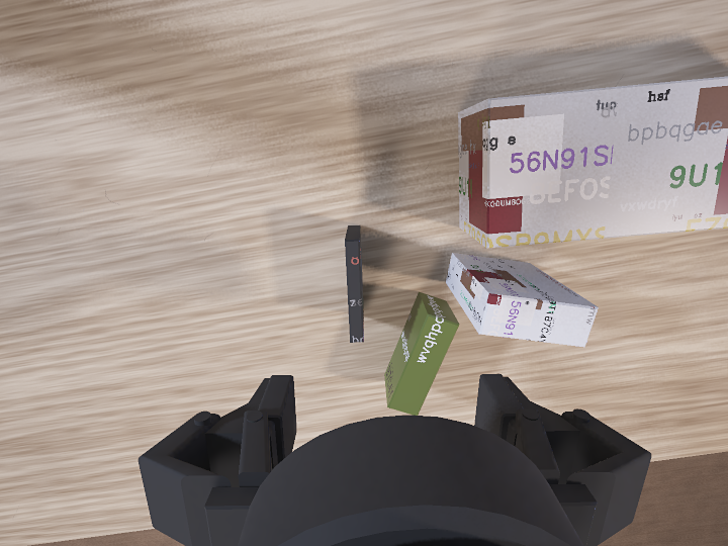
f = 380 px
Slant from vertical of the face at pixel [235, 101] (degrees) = 90
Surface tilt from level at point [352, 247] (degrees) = 1
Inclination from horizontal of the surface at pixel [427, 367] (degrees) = 0
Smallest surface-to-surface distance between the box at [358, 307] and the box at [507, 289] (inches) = 2
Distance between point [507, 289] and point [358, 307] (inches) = 3
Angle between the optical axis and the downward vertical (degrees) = 17
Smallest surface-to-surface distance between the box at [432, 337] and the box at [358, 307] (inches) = 1
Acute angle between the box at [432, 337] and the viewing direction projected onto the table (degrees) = 19
